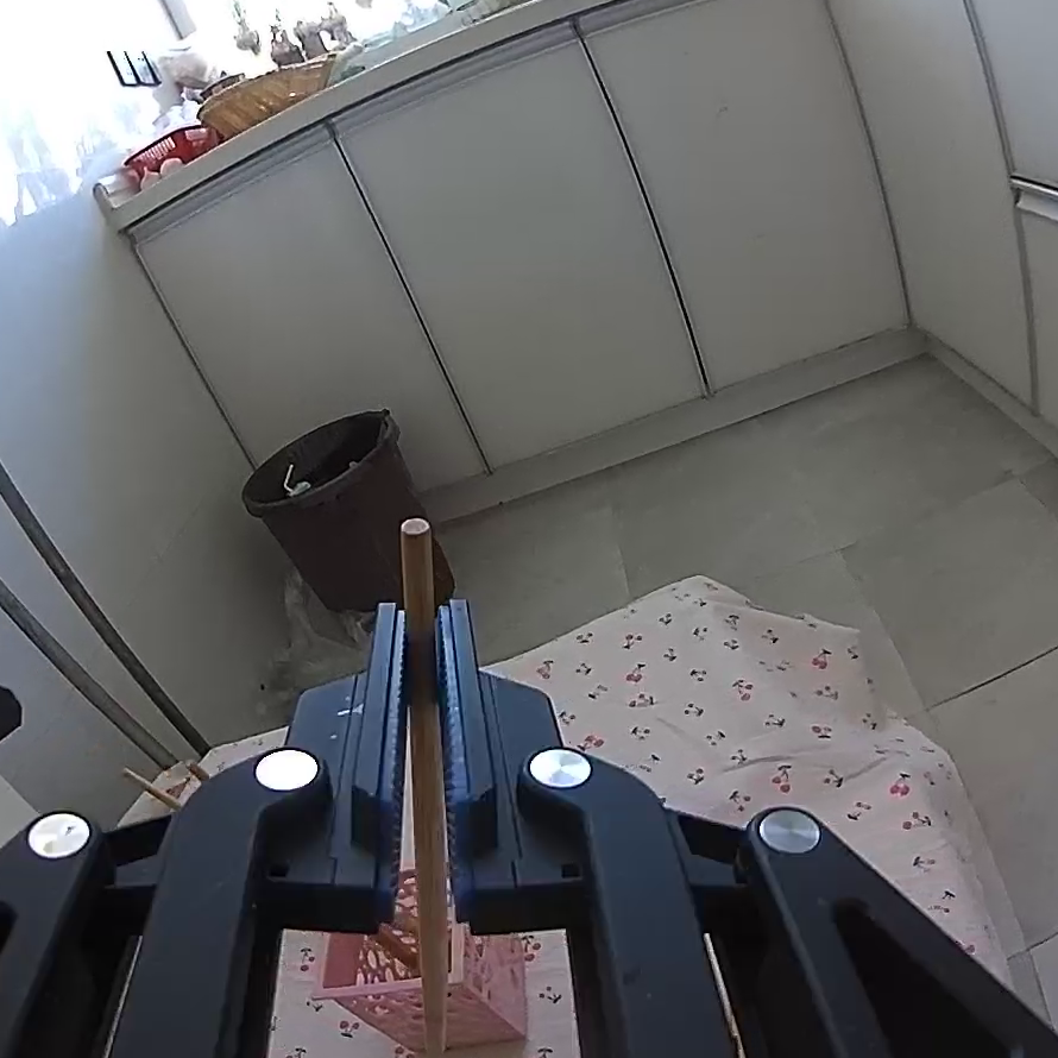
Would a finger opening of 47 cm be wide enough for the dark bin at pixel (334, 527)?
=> yes
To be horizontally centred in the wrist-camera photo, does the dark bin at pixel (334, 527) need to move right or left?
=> right
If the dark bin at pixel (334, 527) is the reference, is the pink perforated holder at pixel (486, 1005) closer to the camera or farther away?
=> closer
